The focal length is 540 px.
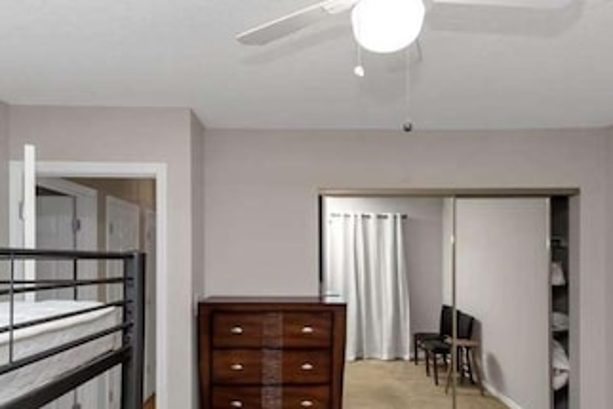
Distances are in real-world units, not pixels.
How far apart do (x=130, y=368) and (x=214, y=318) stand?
124cm

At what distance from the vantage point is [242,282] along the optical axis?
3561mm

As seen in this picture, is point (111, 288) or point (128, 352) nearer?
point (128, 352)

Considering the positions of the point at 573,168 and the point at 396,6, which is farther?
the point at 573,168

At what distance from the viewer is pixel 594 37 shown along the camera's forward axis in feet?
7.00

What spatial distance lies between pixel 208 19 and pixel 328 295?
2.03m

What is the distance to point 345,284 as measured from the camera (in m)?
3.61

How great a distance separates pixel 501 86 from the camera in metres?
2.73

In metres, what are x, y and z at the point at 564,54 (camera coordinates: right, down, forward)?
(1.09, -0.63, 2.31)

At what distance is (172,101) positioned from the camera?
3059 mm

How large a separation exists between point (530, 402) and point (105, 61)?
3197 millimetres

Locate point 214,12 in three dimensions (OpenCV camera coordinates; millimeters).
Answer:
(-313, -657, 1978)

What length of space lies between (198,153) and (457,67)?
1.67 m

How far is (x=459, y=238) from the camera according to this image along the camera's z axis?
3.55 metres

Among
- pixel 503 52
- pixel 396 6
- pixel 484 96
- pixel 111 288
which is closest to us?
pixel 396 6

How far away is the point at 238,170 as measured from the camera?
11.9 ft

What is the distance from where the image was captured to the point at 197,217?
3338 millimetres

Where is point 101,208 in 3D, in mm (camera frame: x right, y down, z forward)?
(-1542, 45, 4241)

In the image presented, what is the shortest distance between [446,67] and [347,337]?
174 cm

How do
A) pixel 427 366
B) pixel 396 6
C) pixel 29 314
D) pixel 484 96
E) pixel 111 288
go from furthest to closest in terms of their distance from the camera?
pixel 111 288
pixel 427 366
pixel 484 96
pixel 29 314
pixel 396 6

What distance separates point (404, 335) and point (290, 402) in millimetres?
979

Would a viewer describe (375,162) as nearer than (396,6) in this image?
No

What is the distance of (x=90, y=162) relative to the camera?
124 inches
